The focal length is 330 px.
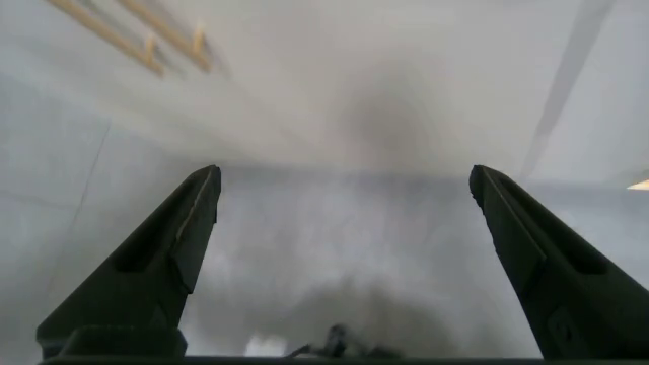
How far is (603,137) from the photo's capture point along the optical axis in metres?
0.328

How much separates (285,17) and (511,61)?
17.7 centimetres

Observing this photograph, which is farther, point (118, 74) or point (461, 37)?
point (118, 74)

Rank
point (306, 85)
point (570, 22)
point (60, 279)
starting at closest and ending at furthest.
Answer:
1. point (570, 22)
2. point (306, 85)
3. point (60, 279)

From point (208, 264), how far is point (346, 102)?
81.8cm

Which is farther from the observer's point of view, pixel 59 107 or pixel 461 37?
pixel 59 107

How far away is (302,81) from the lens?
0.343m

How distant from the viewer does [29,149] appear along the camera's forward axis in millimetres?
606

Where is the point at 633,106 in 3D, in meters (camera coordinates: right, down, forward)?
(0.258, -0.063, 0.273)

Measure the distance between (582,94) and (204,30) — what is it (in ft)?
1.067

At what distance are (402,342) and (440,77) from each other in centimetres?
62.4

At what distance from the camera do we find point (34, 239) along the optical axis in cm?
64.5

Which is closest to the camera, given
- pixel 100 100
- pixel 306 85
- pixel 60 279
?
pixel 306 85

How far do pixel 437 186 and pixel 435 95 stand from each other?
1.601ft

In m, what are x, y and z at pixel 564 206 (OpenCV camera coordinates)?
(0.479, 0.048, 0.651)

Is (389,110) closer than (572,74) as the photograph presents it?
No

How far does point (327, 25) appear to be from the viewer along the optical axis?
257 mm

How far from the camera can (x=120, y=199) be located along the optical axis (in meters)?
0.759

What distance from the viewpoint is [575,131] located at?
0.328 metres

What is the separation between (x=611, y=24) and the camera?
0.206 m

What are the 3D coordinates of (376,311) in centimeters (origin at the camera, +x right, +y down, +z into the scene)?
(12.5, 29.9, 76.4)

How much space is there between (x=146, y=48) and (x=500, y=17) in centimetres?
31.7

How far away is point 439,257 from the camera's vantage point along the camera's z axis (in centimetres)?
72.9
